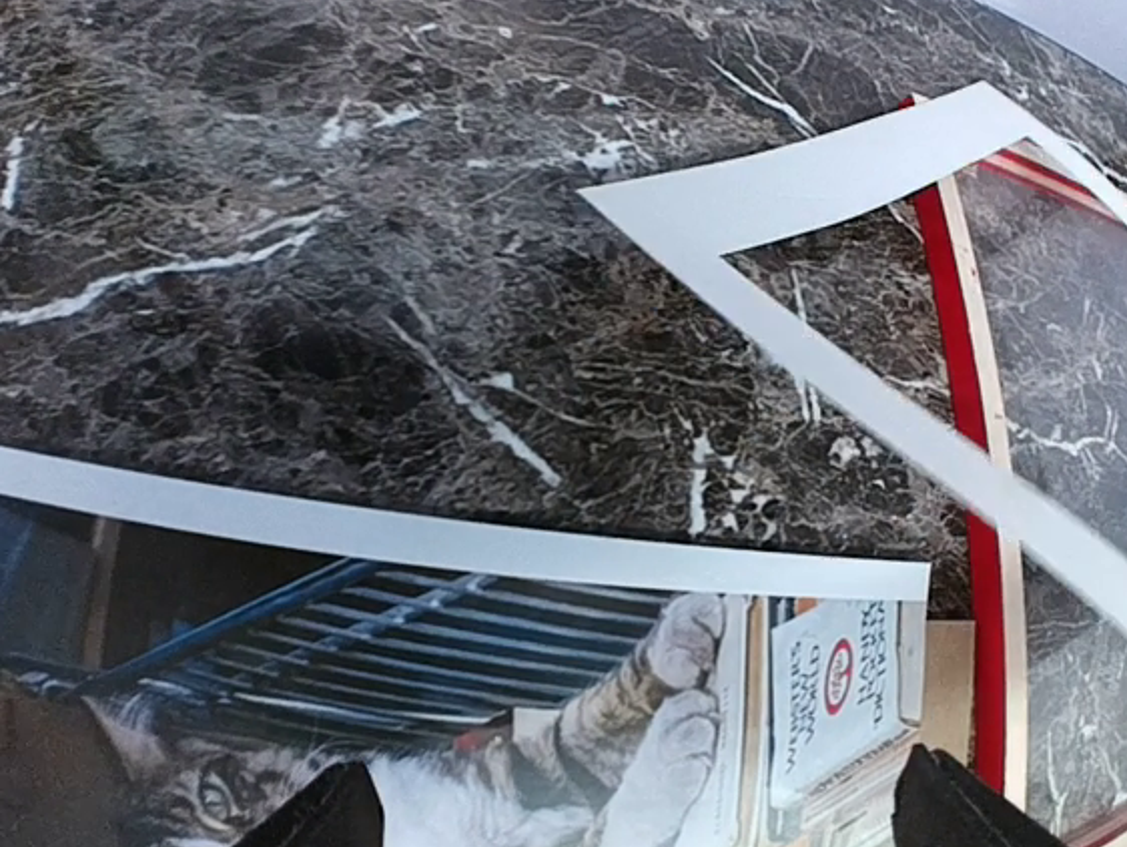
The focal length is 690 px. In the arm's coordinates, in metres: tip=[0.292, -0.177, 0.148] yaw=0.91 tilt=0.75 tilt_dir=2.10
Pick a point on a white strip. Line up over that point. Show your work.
White strip: pixel (117, 494)
Where the gripper would land: (505, 705)
Error right in the image ≈ -0.136 m
Error up in the image ≈ 0.060 m
Image right, in the arm's axes = (cos(yaw), sin(yaw)) = (cos(0.91), sin(0.91)) = (0.614, 0.790)
Image up, in the arm's axes = (-sin(yaw), cos(yaw)) = (-0.790, 0.614)
Move = error right × image right + error up × image up = -0.136 × (0.614, 0.790) + 0.060 × (-0.790, 0.614) = (-0.131, -0.071) m
Goal = tip + move = (0.292, -0.177) + (-0.131, -0.071) = (0.161, -0.248) m
Length of the move = √((-0.131)² + (-0.071)²) = 0.149 m
Lined up already (within 0.02 m)? 0.149 ≥ 0.02, so no
